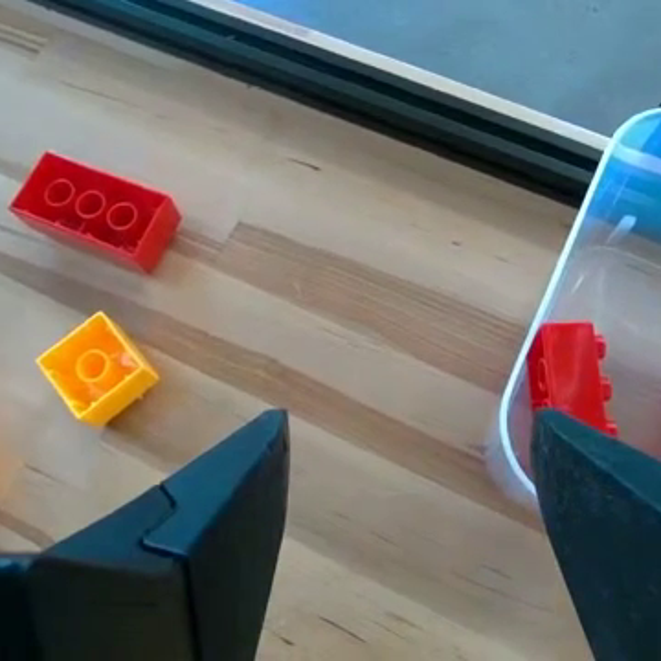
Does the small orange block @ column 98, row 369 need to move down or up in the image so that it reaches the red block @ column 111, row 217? Up.
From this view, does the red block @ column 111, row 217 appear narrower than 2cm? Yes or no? No.
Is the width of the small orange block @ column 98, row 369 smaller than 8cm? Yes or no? Yes.
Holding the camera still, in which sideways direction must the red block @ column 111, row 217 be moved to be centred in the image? Right.
